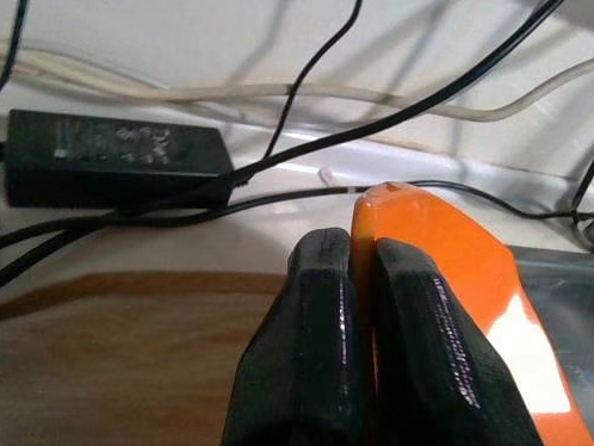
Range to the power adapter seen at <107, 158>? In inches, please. 11.4
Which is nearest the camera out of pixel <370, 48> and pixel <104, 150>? pixel <104, 150>
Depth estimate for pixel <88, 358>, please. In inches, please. 8.7
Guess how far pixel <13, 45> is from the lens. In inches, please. 10.9
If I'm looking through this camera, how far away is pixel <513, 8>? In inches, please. 13.7
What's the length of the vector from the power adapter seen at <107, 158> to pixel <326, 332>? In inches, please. 10.2
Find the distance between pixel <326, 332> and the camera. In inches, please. 2.5
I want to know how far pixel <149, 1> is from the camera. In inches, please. 11.4
